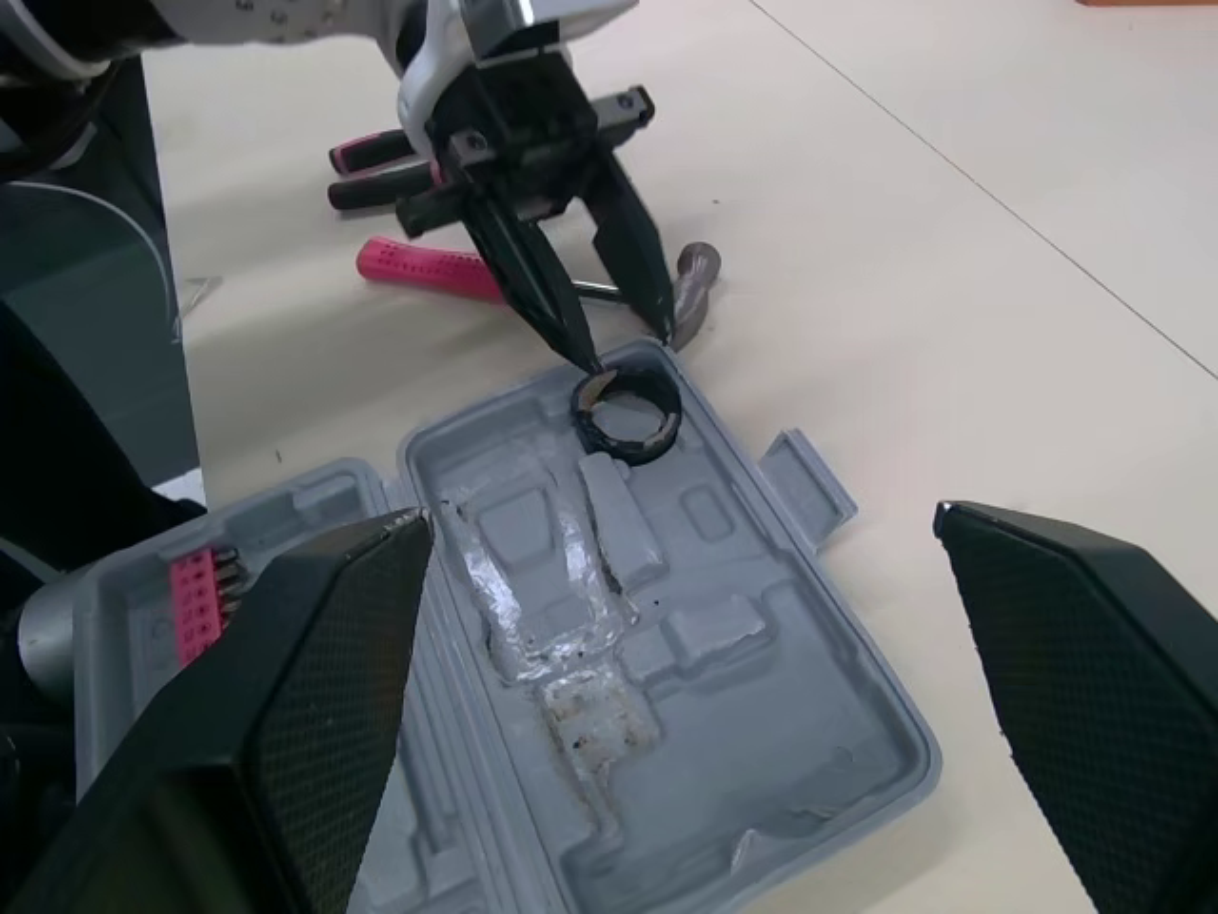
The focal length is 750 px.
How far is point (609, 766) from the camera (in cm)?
23.4
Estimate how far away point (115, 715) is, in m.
0.253
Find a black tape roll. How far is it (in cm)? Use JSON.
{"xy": [636, 379], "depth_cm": 30.9}
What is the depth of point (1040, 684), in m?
0.078
